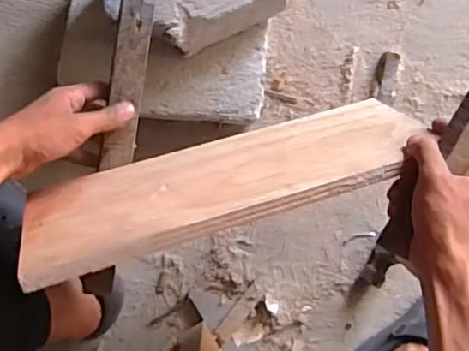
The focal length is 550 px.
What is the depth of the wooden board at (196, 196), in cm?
51.3
